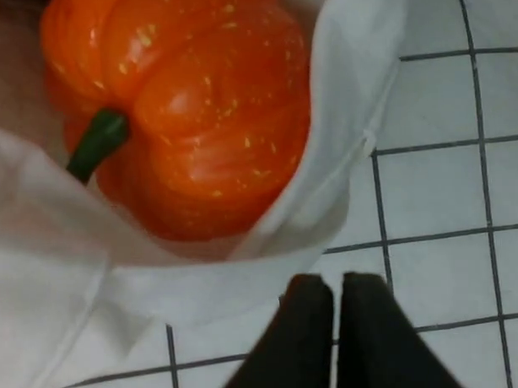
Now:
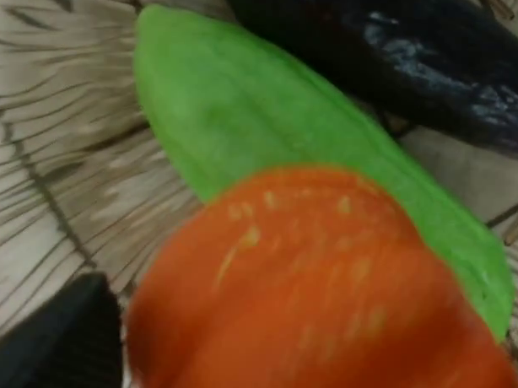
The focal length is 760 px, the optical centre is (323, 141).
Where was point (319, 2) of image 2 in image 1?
out of view
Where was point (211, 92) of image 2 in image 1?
out of view
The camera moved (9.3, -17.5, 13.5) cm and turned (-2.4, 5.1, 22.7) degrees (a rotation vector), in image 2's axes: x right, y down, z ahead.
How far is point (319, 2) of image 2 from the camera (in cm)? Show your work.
Same point in image 1: out of view, so can't triangulate
Estimated depth ≈ 17.9 cm
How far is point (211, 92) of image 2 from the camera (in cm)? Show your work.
Same point in image 1: out of view, so can't triangulate
Estimated depth ≈ 17.7 cm
